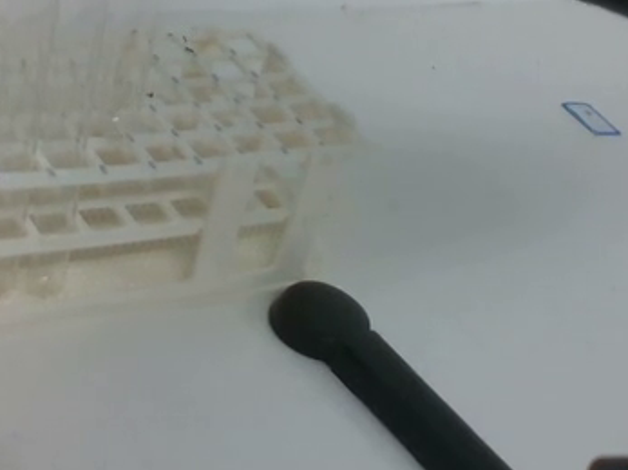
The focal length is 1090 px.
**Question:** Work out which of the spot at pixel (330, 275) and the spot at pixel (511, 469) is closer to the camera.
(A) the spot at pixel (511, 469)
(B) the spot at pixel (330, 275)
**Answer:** (A)

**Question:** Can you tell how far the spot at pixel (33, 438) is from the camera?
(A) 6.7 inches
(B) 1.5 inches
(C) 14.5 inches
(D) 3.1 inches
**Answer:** (C)

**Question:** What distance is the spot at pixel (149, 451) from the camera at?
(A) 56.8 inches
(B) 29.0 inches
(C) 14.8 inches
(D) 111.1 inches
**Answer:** (C)

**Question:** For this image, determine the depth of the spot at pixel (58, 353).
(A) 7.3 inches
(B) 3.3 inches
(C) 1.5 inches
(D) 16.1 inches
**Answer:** (D)

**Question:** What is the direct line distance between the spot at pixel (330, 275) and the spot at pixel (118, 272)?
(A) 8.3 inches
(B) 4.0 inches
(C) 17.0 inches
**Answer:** (B)

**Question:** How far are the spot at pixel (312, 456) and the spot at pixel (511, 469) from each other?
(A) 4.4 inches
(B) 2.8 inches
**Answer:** (B)

